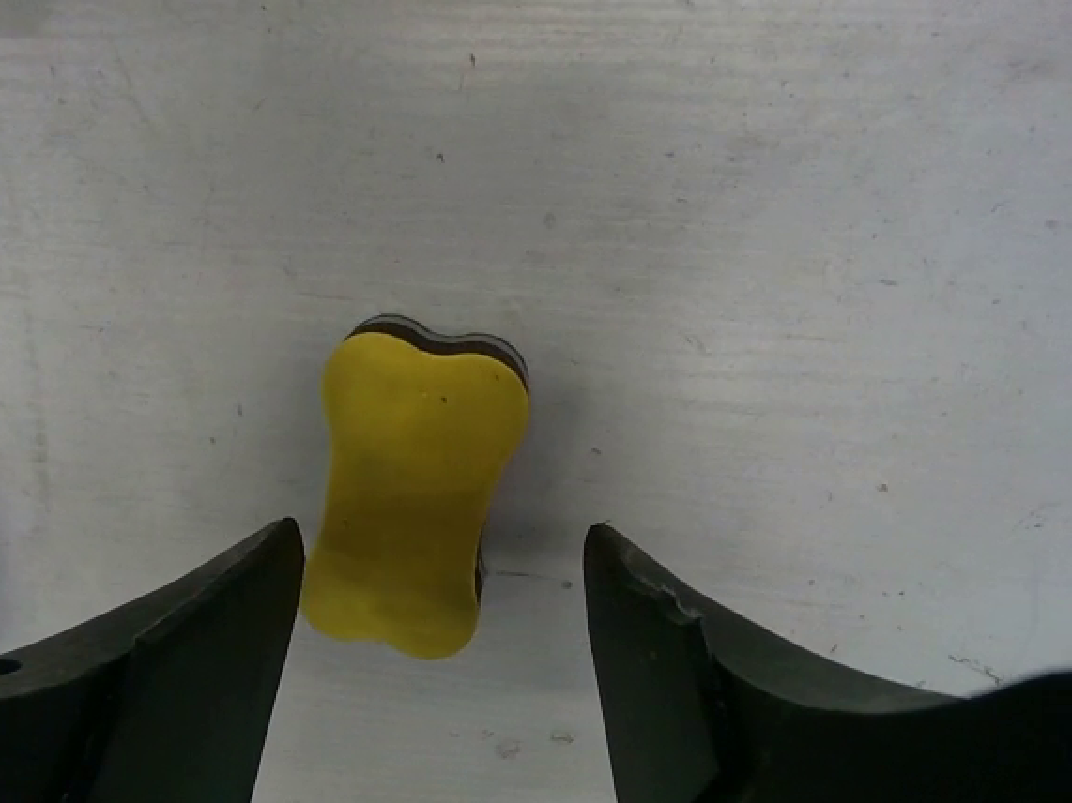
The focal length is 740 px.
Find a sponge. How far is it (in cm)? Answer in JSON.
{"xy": [415, 488], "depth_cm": 14.7}
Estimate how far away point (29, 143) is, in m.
0.14
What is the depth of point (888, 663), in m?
0.18
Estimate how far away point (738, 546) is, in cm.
16.8
